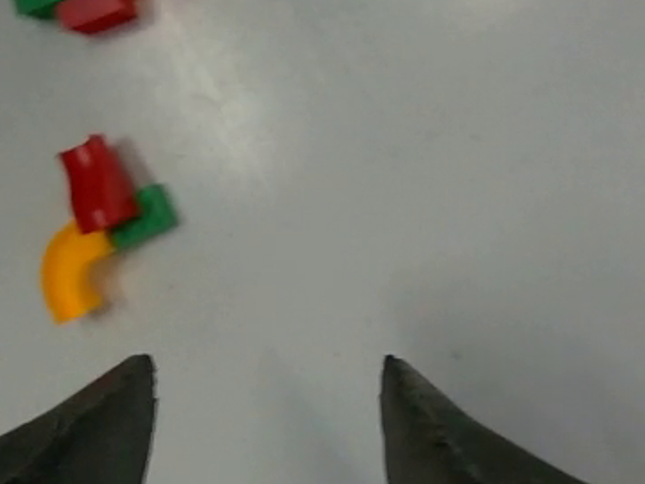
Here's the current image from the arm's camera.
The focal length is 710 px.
tool tip to the red lego located at (103, 198)	12.4cm
the green brick located at (158, 216) forward separation from the gripper tips along the gripper's axis	10.3cm
the green brick located at (158, 216) lateral displacement from the fingertips	Left 4.4cm
